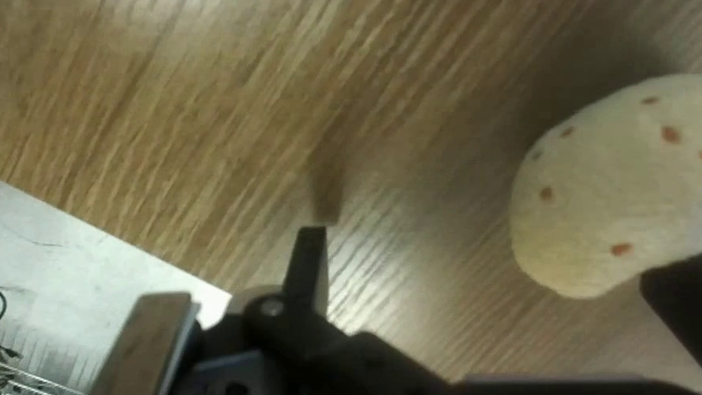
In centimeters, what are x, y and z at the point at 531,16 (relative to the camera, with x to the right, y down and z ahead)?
(4.3, -4.3, 13.5)

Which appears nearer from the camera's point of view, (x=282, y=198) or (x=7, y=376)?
(x=282, y=198)

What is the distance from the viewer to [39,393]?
3.979 feet

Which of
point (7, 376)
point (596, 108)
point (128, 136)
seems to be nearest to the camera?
point (596, 108)

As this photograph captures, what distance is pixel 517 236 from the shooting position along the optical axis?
14.3 cm

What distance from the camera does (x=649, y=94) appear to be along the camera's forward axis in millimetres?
122

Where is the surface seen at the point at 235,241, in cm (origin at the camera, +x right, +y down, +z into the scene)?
(-3.4, 1.3, 17.7)

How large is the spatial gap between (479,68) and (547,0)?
0.072 feet

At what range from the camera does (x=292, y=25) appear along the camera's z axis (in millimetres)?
142

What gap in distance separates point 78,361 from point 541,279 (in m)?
1.255

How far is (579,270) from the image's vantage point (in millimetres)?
133

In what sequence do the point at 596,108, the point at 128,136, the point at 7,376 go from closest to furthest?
the point at 596,108
the point at 128,136
the point at 7,376

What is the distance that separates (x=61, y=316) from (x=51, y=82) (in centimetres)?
113.2

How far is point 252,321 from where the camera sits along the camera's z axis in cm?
11.3

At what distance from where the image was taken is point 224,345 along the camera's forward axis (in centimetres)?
11.1

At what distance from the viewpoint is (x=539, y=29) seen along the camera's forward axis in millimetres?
136

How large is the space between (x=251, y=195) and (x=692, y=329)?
117mm

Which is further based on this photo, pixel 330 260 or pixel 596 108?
pixel 330 260

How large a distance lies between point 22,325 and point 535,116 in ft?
4.112

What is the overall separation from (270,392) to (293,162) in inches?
2.68

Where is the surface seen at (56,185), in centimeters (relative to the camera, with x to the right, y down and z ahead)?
(-8.3, -0.4, 17.3)

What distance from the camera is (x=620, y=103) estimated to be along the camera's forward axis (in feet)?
0.411

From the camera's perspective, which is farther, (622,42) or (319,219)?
(319,219)
